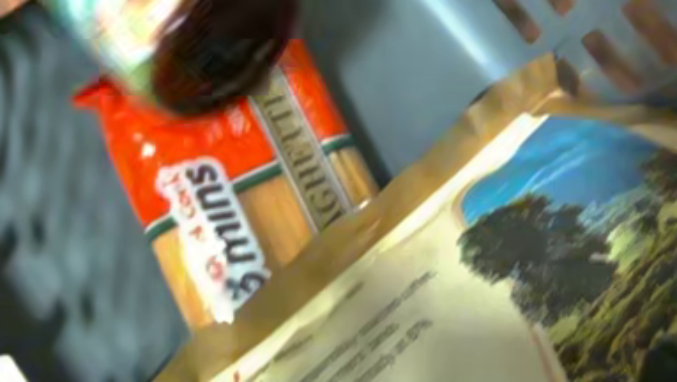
Query: Camera-to-point at (91, 315) range (millimeters)?
Result: 230 millimetres
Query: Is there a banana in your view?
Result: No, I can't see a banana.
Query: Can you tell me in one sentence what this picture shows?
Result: It shows a blurry close-up of groceries, including a red-topped pack of spaghetti and a brown and cream bag with a landscape picture, next to a grey surface with slots in it.
Query: Who is nearer to the camera, the point at (370, 103) or the orange pasta pack at pixel (228, 168)?
Result: the orange pasta pack at pixel (228, 168)
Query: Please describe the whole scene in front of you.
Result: A pack of spaghetti with a red top lies partly behind a brown and cream bag printed with a tree, green hillside and blue sky. A dark, rounded, blurry item with a pale, colourful part is at the top, covering part of the pasta pack. Behind them is a grey surface with slots on the right, and a dark grey blurred area is on the left.
